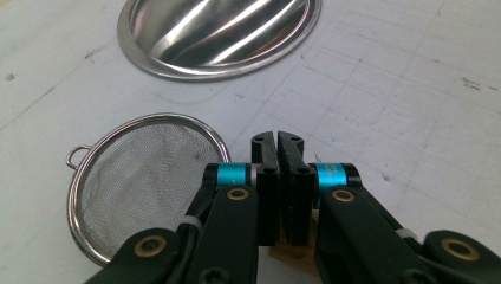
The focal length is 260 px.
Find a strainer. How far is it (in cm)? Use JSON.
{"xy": [136, 182], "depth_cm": 12.5}
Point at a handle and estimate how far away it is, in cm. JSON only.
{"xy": [82, 147], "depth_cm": 13.8}
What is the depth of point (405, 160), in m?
0.118
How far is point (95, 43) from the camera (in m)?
0.182
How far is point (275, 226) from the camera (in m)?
0.078
